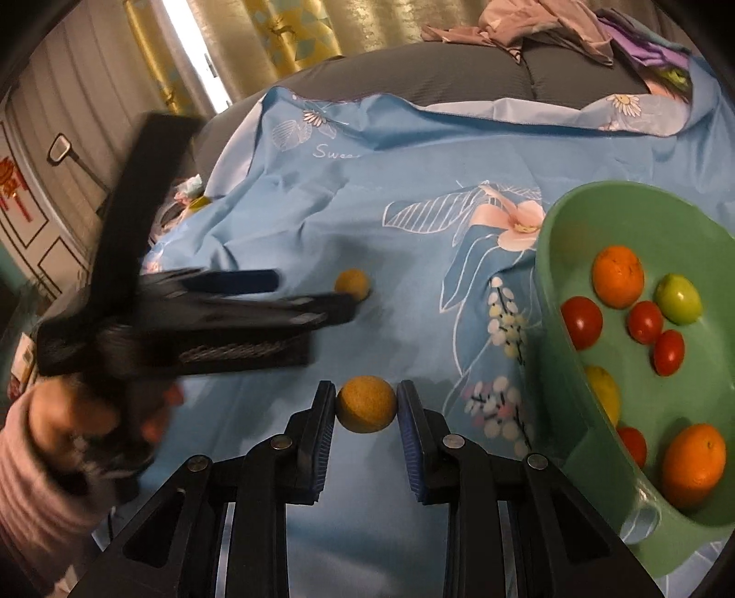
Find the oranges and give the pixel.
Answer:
(618, 275)

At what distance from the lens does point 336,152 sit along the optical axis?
0.458 m

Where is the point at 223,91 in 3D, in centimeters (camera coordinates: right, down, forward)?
(-52.5, -81.9, 69.3)

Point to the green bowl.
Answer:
(551, 258)

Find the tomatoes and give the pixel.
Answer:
[645,322]

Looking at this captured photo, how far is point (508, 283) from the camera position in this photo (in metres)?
0.147

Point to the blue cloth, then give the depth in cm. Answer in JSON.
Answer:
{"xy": [376, 221], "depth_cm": 24.1}

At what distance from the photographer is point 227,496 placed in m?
0.062

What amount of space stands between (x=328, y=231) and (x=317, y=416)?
0.201 m

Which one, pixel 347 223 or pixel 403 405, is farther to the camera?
pixel 347 223

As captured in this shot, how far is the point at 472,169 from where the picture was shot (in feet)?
0.974

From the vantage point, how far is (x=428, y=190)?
0.935ft

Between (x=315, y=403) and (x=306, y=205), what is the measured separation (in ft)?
0.830

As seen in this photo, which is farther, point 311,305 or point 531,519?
point 311,305

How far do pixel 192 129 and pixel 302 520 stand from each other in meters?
0.190

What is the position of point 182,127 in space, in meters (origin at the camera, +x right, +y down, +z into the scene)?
(-0.066, -0.068, 0.069)

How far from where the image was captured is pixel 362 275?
20.9 centimetres

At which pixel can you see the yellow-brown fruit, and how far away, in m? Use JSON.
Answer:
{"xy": [366, 404], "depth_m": 0.108}

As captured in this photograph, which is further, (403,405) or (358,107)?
(358,107)

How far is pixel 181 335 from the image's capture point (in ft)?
0.258

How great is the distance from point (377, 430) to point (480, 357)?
0.217ft

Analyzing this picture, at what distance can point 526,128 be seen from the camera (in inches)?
13.14
